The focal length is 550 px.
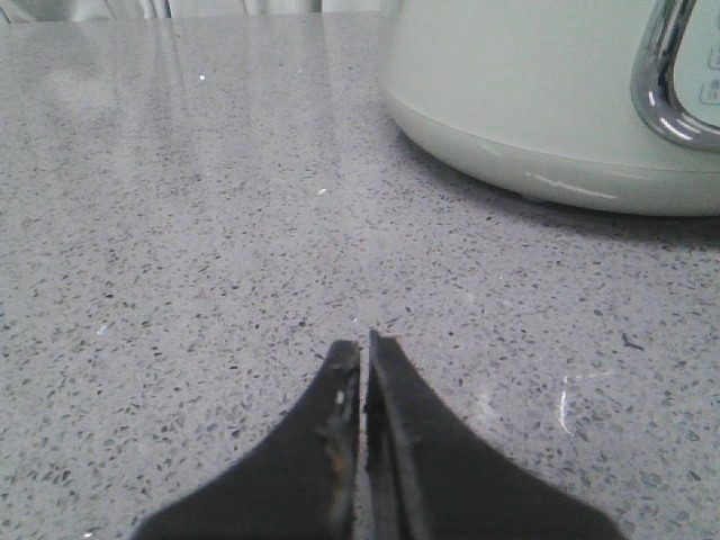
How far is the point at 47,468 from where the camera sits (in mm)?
152

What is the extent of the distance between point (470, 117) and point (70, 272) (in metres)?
0.174

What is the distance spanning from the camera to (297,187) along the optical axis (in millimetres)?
281

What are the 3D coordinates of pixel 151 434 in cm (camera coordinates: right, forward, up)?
(-6.0, 16.0, -5.4)

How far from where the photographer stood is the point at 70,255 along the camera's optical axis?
23.4cm

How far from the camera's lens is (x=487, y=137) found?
0.748 ft

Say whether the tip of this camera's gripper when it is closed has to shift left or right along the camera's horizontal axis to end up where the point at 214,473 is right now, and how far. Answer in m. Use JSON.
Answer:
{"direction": "left", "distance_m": 0.039}

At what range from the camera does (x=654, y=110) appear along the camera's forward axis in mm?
191

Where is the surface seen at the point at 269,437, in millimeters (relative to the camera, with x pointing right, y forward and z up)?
(-12, 73, -25)

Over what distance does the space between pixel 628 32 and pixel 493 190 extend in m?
0.103

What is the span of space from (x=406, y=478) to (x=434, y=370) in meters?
0.113

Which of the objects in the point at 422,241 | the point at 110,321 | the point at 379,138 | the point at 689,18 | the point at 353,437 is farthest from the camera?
the point at 379,138

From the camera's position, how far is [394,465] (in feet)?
0.252

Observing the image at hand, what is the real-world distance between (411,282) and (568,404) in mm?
73

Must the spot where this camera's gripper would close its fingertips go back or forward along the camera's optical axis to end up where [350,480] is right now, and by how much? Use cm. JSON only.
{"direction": "back", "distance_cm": 5.4}

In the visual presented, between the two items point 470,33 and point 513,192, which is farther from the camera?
point 513,192

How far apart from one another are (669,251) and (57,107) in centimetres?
37.6

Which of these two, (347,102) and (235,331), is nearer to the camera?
(235,331)

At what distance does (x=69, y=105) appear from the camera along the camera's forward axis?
38.2cm

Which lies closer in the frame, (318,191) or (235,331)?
(235,331)

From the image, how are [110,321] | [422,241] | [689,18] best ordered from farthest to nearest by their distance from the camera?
1. [422,241]
2. [110,321]
3. [689,18]

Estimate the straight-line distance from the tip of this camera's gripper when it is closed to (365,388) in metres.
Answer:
0.033

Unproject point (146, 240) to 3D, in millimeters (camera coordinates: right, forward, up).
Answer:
(-93, 242, 3)

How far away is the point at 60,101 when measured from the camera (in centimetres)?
38.9

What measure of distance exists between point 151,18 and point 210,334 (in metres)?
0.514

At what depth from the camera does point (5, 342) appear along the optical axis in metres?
0.192

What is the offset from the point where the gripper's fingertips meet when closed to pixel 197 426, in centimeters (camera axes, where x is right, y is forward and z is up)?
(-4.7, 4.6, -1.9)
